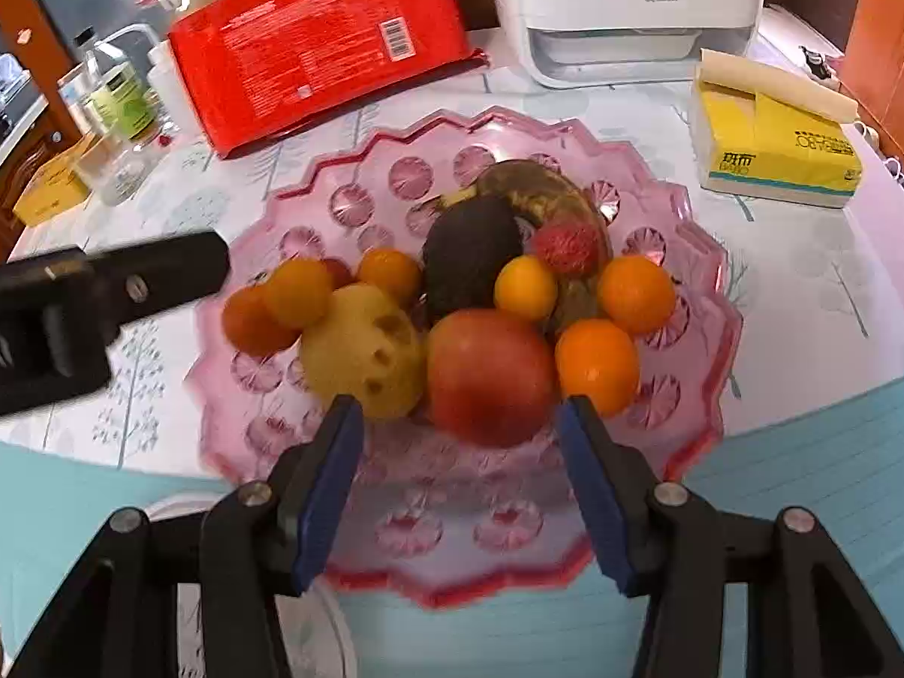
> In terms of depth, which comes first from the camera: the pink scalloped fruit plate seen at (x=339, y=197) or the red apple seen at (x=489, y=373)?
That's the red apple.
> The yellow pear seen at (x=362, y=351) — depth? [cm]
Looks like 20.4 centimetres.
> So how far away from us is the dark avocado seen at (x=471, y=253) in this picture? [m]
Roughly 0.244 metres from the viewpoint.
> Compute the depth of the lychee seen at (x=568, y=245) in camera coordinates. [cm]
Looks like 21.2 centimetres.
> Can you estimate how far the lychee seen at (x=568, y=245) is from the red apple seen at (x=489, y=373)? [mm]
I'd say 71 millimetres.
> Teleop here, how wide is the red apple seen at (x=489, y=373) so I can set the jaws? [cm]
Around 5.8 centimetres, I'd say.
